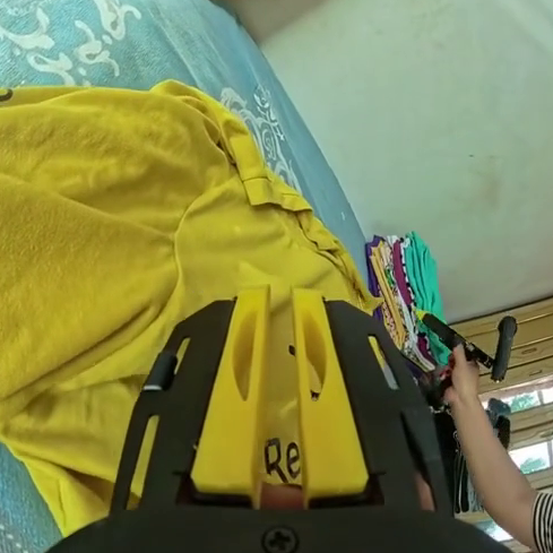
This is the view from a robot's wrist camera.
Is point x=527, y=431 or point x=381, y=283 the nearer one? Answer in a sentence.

Comparing point x=527, y=431 with point x=381, y=283, the nearer to the camera is point x=381, y=283.

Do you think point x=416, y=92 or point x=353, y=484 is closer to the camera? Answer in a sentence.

For point x=416, y=92 versus point x=353, y=484, closer to the camera is point x=353, y=484.

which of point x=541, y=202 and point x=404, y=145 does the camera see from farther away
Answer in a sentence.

Between point x=541, y=202 and point x=404, y=145, the greater distance from the camera belongs to point x=541, y=202.

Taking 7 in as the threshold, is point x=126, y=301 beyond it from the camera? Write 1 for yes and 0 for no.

0

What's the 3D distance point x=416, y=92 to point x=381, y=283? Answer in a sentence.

As the crow flies, point x=416, y=92 to point x=381, y=283 is 23.2 in.

